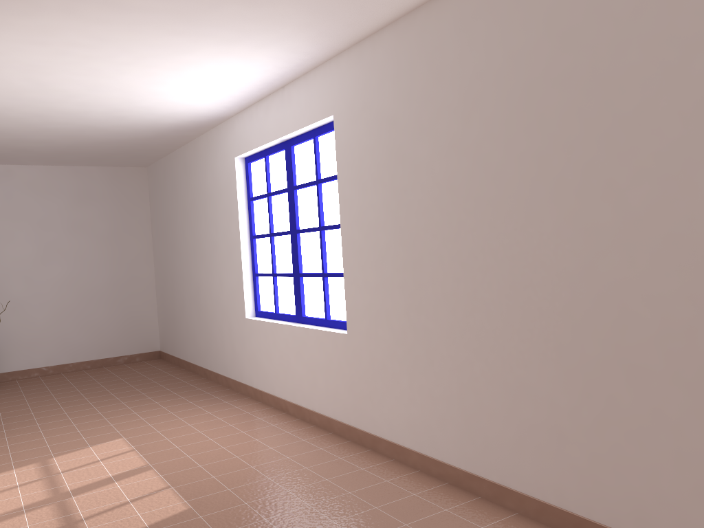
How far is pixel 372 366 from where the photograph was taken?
3773 mm

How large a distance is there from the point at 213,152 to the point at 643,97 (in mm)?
4395

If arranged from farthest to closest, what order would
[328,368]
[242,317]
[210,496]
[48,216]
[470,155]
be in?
[48,216]
[242,317]
[328,368]
[210,496]
[470,155]

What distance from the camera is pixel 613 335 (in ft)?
7.69

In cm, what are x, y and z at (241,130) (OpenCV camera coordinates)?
(-95, -114, 524)

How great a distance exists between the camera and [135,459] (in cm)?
393

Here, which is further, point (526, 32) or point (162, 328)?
point (162, 328)

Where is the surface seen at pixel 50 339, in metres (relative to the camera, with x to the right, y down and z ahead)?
(-3.61, 0.91, 7.30)

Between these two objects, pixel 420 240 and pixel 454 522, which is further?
pixel 420 240

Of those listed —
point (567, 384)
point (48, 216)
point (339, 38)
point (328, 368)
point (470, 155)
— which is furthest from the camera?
point (48, 216)

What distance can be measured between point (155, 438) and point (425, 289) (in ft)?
7.82

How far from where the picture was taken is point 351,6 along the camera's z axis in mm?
3109

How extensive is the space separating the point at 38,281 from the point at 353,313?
5.00 metres

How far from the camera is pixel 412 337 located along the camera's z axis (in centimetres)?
341

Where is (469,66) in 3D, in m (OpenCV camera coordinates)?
(0.56, -0.94, 2.90)

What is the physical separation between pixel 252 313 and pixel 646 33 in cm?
405

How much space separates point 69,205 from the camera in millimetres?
7430

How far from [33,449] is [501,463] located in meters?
3.29

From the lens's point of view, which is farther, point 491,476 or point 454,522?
point 491,476

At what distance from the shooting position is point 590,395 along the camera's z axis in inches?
96.5

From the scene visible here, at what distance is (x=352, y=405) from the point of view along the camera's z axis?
4.00 metres

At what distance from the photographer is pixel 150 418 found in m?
4.94

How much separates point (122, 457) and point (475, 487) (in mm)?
2319
